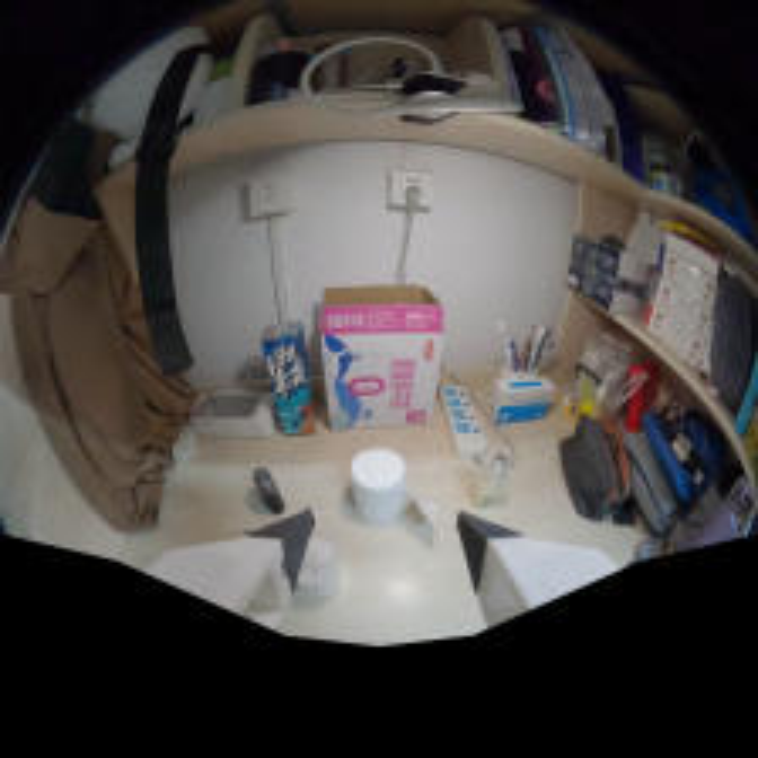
Which is closer to where the photo was taken from, the dark strap at (167, 323) or the short white cylinder at (377, 478)? Reply in plain English.
Answer:
The dark strap is nearer.
Quick check: width of the short white cylinder at (377, 478)? Reply in plain English.
Answer:
My estimate is 7.3 centimetres.
I need the actual distance from the short white cylinder at (377, 478) to the white power strip at (468, 441), not the on-screen one. Reply in plain English.
Answer:
Around 24.1 centimetres, point to point.
Report the depth value at the white power strip at (468, 441). Reply in plain English.
Answer:
It's about 56.4 centimetres away.
